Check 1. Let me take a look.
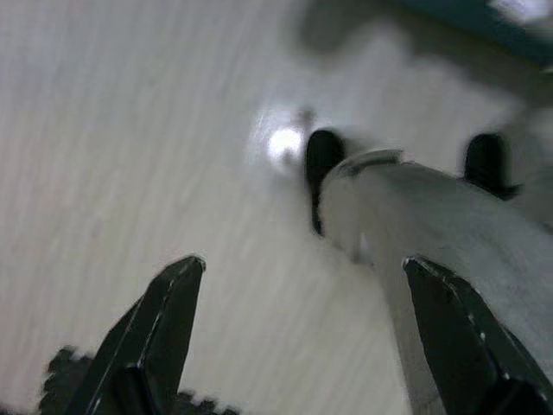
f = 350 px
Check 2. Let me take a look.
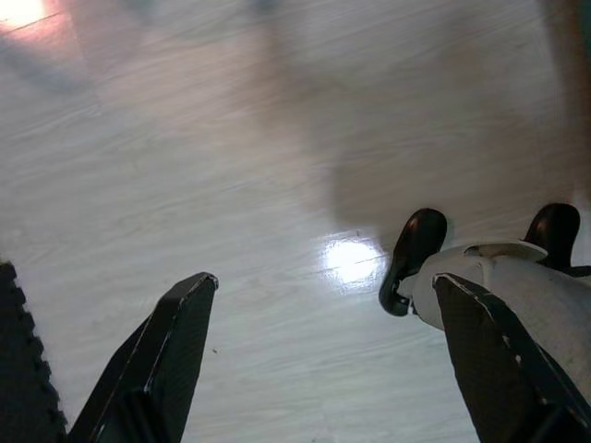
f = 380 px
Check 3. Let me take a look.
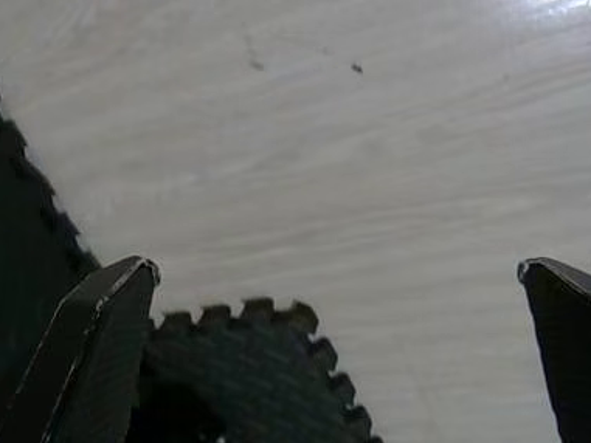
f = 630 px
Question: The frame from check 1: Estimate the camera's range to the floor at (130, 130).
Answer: 637mm.

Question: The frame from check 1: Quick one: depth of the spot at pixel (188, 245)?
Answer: 687mm.

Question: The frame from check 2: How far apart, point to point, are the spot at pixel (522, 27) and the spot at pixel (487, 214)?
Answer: 289mm.

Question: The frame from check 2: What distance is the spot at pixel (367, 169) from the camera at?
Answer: 624mm.

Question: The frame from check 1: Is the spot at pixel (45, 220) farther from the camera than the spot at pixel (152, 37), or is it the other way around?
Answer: The spot at pixel (45, 220).

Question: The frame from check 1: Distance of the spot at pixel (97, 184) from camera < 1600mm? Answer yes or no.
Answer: Yes.

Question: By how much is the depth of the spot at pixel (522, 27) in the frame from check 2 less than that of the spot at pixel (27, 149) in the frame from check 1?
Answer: 95mm.

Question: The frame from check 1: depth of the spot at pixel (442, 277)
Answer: 90mm.

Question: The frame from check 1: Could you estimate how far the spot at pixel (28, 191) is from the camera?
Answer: 680mm.

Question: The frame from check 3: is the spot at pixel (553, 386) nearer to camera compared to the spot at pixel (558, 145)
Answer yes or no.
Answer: Yes.

